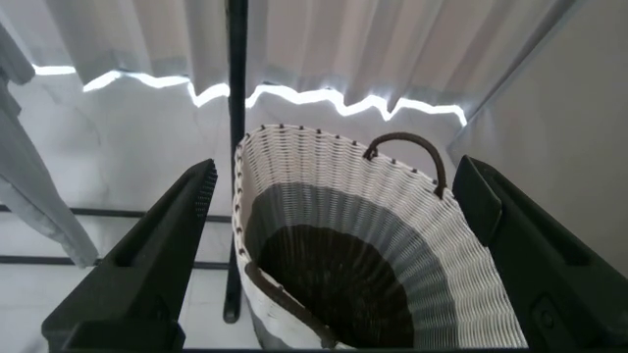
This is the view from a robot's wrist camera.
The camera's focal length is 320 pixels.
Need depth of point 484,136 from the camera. About 120.1 cm.
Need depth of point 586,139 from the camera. About 86.5 cm.
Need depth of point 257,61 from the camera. About 121.3 cm.
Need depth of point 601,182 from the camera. About 82.4 cm.
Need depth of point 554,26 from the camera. About 99.5 cm.
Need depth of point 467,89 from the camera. About 134.3 cm.
